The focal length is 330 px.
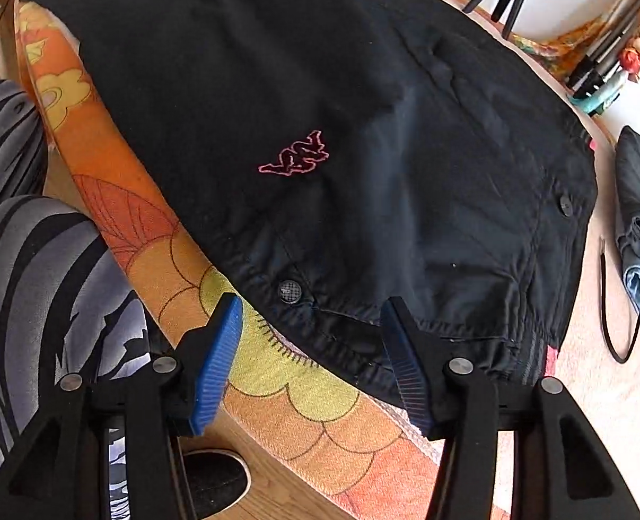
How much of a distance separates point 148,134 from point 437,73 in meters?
0.21

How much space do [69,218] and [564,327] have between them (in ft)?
0.95

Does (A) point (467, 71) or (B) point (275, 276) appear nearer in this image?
(B) point (275, 276)

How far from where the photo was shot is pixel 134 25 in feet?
0.56

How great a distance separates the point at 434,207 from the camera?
167mm

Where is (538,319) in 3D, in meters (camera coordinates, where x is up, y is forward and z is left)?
(-0.039, 0.160, -0.129)

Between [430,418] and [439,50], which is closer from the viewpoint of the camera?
[430,418]

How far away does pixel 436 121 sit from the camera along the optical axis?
19.4 centimetres

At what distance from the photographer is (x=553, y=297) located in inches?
6.82

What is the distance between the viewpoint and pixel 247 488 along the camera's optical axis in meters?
0.37

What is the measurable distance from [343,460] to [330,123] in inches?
6.40

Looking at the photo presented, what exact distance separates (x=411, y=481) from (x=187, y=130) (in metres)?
0.20

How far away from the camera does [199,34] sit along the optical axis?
0.18 meters

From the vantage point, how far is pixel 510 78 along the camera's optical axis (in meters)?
0.26

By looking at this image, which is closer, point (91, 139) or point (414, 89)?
point (91, 139)

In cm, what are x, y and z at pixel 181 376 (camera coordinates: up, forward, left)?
(-3.0, 7.4, 3.5)

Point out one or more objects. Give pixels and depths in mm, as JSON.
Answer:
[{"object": "snap button", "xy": [288, 291], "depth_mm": 130}]

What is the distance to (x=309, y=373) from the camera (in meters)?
0.13
